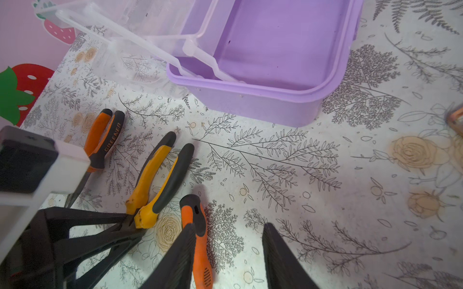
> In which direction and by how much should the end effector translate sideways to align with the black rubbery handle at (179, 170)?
The lateral move that lines the hand up with the black rubbery handle at (179, 170) is 5.5 centimetres left.
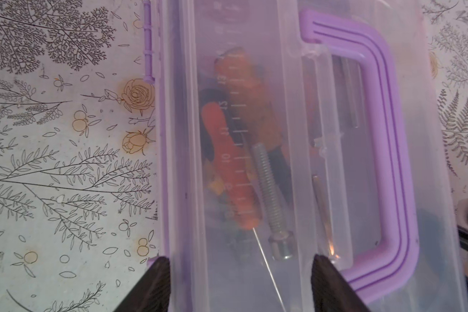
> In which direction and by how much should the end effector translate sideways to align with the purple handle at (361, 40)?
The lateral move that lines the hand up with the purple handle at (361, 40) is 6.1 centimetres right.
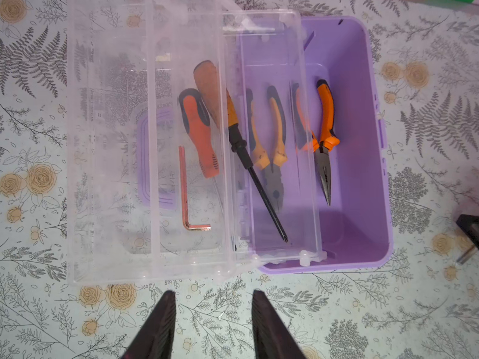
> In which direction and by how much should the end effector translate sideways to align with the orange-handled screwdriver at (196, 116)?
The lateral move that lines the hand up with the orange-handled screwdriver at (196, 116) is 1.6 centimetres left.
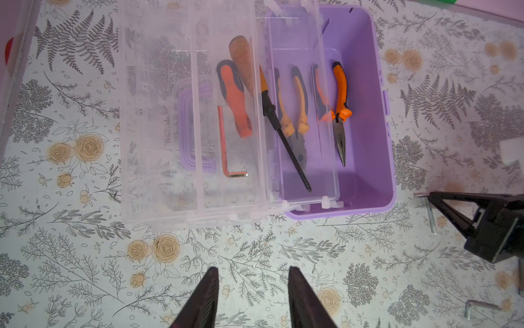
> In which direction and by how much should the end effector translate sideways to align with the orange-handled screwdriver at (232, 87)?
The lateral move that lines the hand up with the orange-handled screwdriver at (232, 87) is 2.3 centimetres left.
